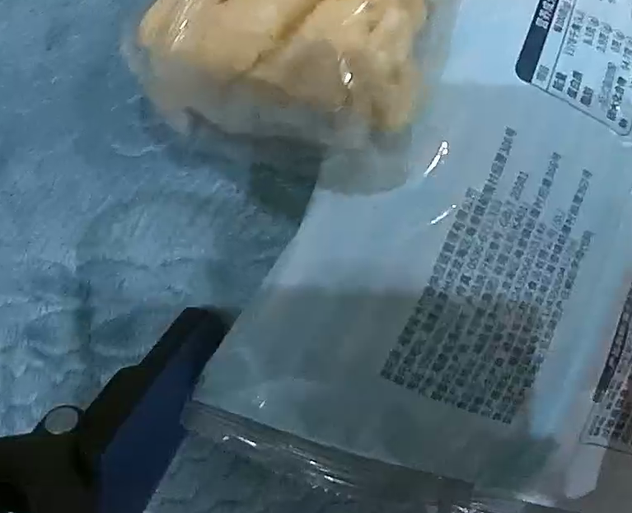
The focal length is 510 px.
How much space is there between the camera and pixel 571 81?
92 mm

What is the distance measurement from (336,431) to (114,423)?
1.61 inches

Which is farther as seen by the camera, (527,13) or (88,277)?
(88,277)

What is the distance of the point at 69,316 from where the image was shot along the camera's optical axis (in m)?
0.120

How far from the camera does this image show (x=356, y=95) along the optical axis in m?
0.084

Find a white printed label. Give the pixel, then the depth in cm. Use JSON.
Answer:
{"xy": [519, 187], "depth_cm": 9.1}

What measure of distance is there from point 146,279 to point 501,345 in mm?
82

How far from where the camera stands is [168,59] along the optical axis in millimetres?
90

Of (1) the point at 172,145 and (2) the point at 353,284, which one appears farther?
(1) the point at 172,145

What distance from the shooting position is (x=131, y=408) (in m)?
0.081

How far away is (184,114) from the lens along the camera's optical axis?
10.5cm

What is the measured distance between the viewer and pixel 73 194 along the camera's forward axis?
121mm

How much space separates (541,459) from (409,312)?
4.4 cm

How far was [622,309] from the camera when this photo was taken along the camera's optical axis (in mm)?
93

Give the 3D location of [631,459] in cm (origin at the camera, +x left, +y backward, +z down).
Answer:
(-6.9, -9.5, 5.1)

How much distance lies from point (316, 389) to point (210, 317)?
29 millimetres

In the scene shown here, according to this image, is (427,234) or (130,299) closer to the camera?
(427,234)

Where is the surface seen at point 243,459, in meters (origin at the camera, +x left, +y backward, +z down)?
(0.020, -0.118, 0.050)
